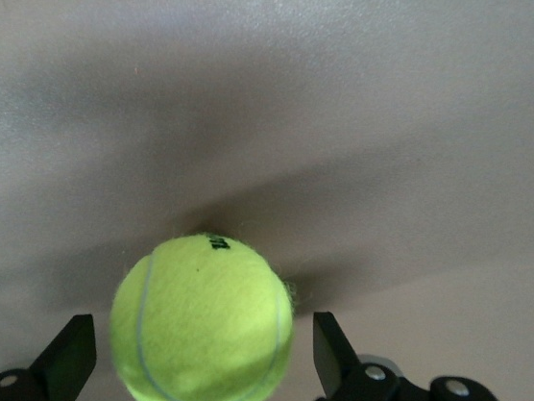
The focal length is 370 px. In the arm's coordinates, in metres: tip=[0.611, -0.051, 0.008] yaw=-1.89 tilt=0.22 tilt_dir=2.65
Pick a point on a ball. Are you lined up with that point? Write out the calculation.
Ball: pixel (202, 322)
Going straight down, the gripper lands at: (206, 307)
Offset right in the picture: about 0.004 m
Offset up in the picture: about 0.032 m, after correcting for the viewing angle (in raw pixels, the point is below the landing spot)
Picture right, in the arm's axes = (cos(yaw), sin(yaw)) = (cos(-1.89), sin(-1.89)) = (-0.314, -0.949)
Picture up, in the arm's axes = (-sin(yaw), cos(yaw)) = (0.949, -0.314)
Move = offset right * picture right + offset up * picture up = 0.004 * (-0.314, -0.949) + 0.032 * (0.949, -0.314) = (0.029, -0.014) m
New position = tip + move = (0.611, -0.051) + (0.029, -0.014) = (0.640, -0.065) m
Distance to move = sqrt(0.029^2 + (-0.014)^2) = 0.032 m
Lined up (within 0.02 m)? 0.032 >= 0.02, so no
